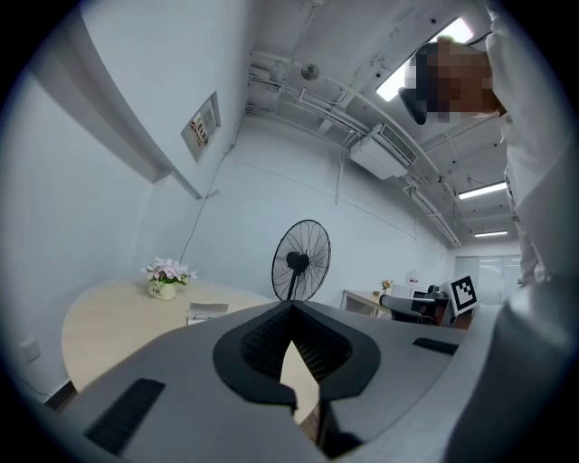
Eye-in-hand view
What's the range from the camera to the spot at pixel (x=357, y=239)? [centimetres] approximately 223 cm
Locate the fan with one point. (x=301, y=260)
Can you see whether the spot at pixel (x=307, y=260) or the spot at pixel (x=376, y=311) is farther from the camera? the spot at pixel (x=376, y=311)
